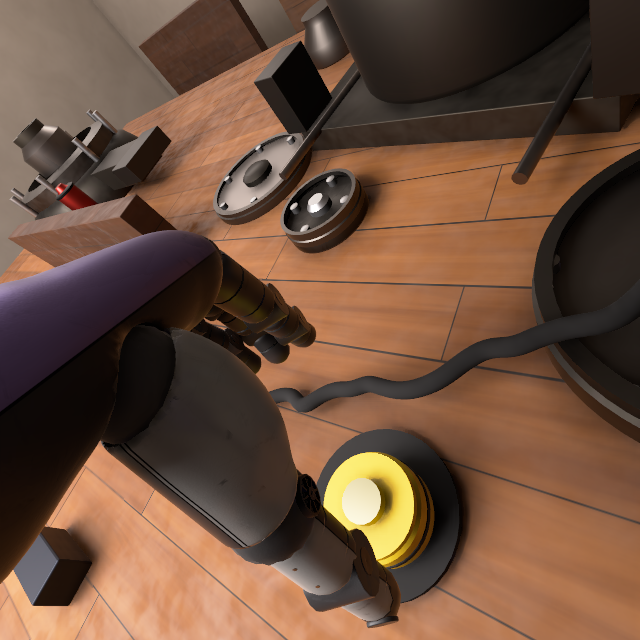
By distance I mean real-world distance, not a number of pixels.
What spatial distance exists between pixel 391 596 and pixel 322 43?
3.838 feet

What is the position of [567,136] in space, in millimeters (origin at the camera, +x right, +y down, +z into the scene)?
(315, -233, 496)

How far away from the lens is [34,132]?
1375mm

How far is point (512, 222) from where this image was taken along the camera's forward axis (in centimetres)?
47.2

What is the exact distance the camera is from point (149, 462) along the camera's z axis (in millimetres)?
121

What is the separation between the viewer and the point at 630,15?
14.20 inches

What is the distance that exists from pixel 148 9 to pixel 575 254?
4056 millimetres

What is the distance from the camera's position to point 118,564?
0.518m

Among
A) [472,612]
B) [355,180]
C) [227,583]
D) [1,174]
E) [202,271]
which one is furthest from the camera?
[1,174]

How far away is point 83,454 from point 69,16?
4452mm

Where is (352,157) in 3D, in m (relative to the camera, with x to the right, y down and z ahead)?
(0.062, -0.310, 0.743)

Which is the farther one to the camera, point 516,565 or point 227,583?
point 227,583

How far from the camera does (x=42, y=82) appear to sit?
10.134 ft

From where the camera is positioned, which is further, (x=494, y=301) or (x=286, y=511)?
(x=494, y=301)

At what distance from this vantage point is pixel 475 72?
1.786ft

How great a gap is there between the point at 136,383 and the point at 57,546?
60.7cm

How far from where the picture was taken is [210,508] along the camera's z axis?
5.25 inches

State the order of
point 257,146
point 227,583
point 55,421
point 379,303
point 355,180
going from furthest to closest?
1. point 257,146
2. point 355,180
3. point 379,303
4. point 227,583
5. point 55,421

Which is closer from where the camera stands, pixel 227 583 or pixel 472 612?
pixel 472 612

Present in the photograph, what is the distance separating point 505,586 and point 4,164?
3.919 m

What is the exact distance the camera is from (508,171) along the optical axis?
1.698ft

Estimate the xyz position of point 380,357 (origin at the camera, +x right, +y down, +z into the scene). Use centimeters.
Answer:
(7.3, 4.5, 47.0)

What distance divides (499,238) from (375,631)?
1.385ft
